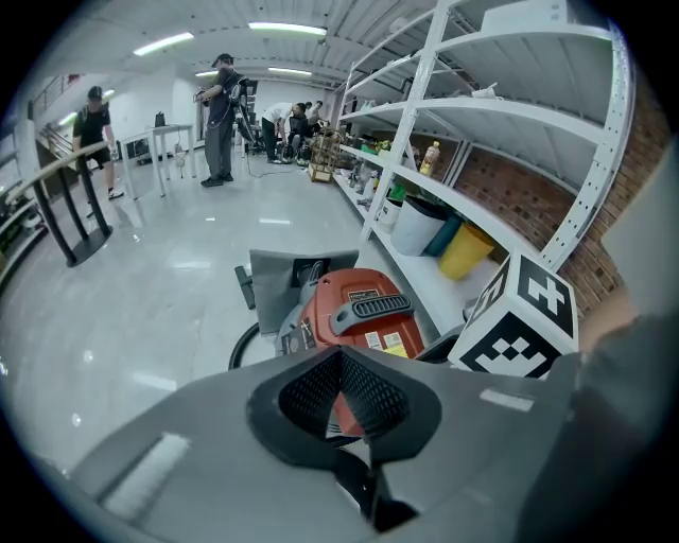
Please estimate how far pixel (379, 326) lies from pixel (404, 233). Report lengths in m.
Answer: That's roughly 0.71 metres.
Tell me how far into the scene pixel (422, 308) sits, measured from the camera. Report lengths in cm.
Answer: Depth: 85 centimetres.
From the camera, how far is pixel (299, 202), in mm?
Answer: The camera is 1531 millimetres from pixel (299, 202).
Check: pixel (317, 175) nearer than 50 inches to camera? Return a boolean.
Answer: false
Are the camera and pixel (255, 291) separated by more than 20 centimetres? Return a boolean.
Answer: true
